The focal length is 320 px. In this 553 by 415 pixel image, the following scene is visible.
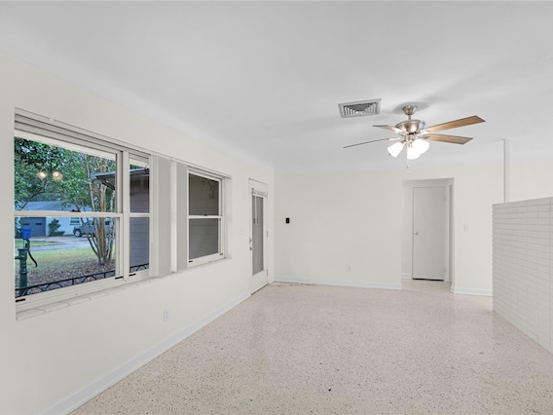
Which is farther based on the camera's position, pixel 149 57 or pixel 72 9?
pixel 149 57

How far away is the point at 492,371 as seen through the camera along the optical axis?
279 cm

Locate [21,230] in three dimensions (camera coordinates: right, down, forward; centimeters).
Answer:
(-163, 15, 201)

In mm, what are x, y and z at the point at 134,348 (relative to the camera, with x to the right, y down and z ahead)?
(-1231, 1223, 2736)

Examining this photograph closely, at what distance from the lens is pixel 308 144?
429cm

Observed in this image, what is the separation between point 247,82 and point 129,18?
927mm

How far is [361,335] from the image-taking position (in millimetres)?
3593

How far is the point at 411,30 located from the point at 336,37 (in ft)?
1.30

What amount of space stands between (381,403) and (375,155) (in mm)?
3642

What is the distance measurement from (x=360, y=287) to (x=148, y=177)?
14.7ft

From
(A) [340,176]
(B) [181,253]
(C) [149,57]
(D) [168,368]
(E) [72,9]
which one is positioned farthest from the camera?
(A) [340,176]

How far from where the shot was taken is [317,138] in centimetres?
399

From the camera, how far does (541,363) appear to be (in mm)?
2987

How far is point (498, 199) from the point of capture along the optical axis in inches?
217

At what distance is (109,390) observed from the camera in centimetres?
240

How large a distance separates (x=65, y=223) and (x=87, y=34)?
1.31m

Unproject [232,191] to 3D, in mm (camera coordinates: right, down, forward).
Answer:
(-651, -237, 4653)

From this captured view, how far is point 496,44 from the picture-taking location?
1.86m

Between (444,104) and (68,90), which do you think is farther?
(444,104)

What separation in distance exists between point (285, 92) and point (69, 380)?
103 inches

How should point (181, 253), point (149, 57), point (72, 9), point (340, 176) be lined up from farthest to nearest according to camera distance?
1. point (340, 176)
2. point (181, 253)
3. point (149, 57)
4. point (72, 9)

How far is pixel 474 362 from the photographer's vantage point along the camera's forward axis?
116 inches

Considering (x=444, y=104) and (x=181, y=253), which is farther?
(x=181, y=253)
